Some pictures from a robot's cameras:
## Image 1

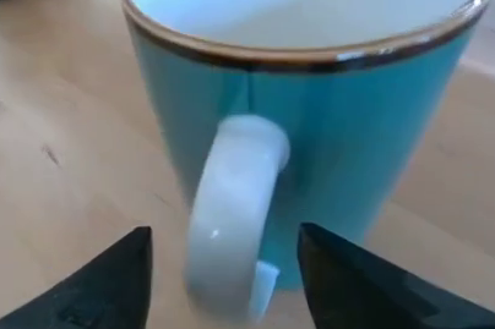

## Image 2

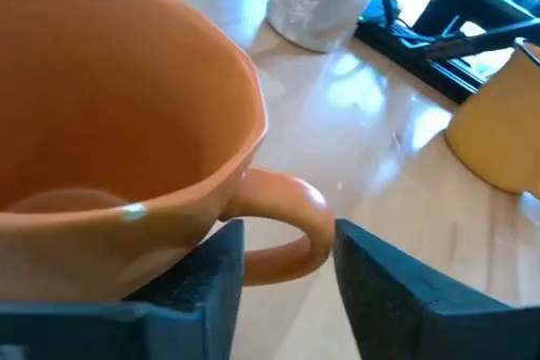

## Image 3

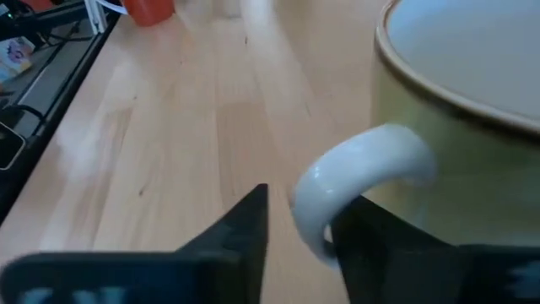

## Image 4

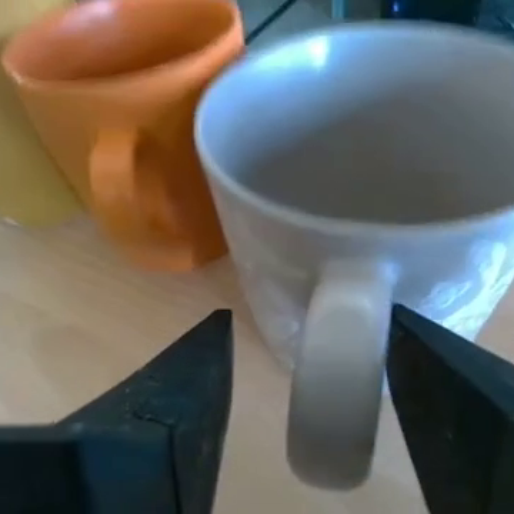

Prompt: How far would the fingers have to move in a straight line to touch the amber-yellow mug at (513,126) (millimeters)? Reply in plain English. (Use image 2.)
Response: Straight-line range from the fingertips to the amber-yellow mug at (513,126): 274 millimeters.

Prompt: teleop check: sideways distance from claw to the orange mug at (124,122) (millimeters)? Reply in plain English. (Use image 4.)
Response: Centering the tool tip on the orange mug at (124,122) calls for a sideways translation of 51 millimeters left.

